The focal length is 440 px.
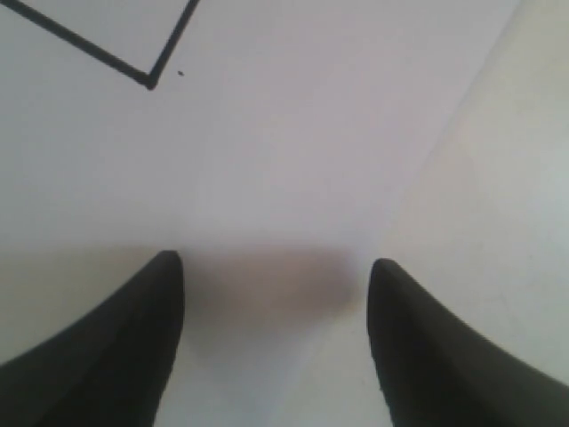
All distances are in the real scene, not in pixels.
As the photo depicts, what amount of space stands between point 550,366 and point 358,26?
0.436 feet

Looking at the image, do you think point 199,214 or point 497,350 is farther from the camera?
point 199,214

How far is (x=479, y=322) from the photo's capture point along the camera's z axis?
0.490ft

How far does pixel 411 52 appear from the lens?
14.1 centimetres

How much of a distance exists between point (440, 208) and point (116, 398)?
112 mm

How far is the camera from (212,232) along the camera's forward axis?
13.8 centimetres

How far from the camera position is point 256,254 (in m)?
0.14

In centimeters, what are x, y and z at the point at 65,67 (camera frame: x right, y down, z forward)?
(-6.4, -3.8, 13.1)

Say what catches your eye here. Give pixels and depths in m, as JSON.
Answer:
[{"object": "square", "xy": [147, 75], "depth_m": 0.133}, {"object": "paper", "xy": [293, 133], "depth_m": 0.139}]

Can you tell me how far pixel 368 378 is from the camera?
14.7 cm

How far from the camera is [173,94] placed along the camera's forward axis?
13.4 centimetres

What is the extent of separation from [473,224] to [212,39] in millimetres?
103

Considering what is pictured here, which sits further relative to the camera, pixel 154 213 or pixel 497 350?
pixel 154 213

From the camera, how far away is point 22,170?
5.17 inches

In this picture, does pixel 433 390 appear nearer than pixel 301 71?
Yes

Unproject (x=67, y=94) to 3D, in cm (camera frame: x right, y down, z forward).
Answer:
(-6.4, -3.0, 13.1)

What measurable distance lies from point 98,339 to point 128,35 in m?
0.09

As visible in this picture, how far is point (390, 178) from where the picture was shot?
0.14 m
